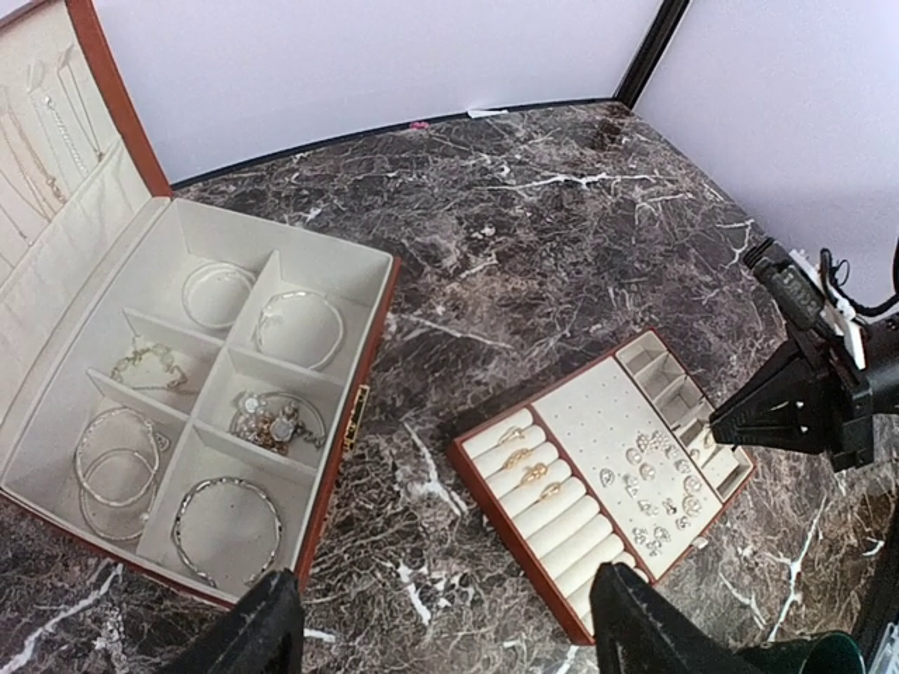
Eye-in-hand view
Input: To center the gripper on the jewelry box seen at (604, 469), go left or right?
Output: right
Input: how far forward along the approach axis is the jewelry box seen at (604, 469) relative to the finger tips
Use inches.
Output: 7.0
